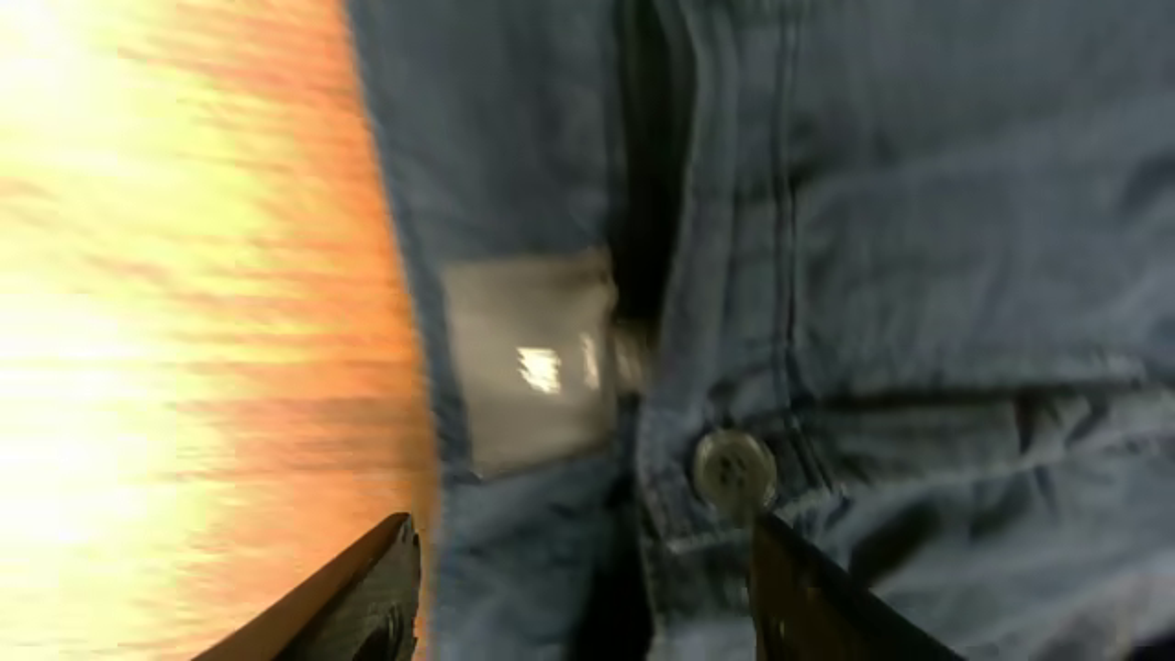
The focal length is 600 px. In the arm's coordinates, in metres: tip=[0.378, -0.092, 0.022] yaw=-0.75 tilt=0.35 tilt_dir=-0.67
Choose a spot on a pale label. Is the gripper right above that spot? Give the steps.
Pale label: at (529, 360)
Spot straight below the gripper: (535, 443)
Gap right in the image ≈ 0.000 m
Gap up in the image ≈ 0.018 m
Image right, in the arm's axes = (cos(yaw), sin(yaw)) = (cos(-0.75), sin(-0.75)) = (0.732, -0.682)
Image up, in the arm's axes = (-sin(yaw), cos(yaw)) = (0.682, 0.732)
Move = gap right × image right + gap up × image up = 0.000 × (0.732, -0.682) + 0.018 × (0.682, 0.732) = (0.012, 0.013) m
Goal = tip + move = (0.378, -0.092) + (0.012, 0.013) = (0.390, -0.079) m
Length of the move = √(0.012² + 0.013²) = 0.018 m
Lined up (within 0.02 m)? 0.018 < 0.02, so yes
